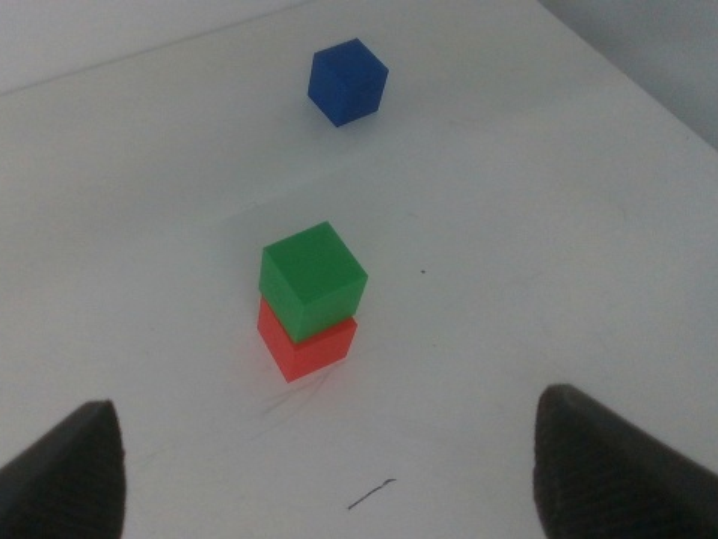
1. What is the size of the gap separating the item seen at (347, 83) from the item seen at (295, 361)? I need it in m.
0.223
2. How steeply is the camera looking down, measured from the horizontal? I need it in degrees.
54
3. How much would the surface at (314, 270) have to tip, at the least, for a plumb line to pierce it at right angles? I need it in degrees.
2
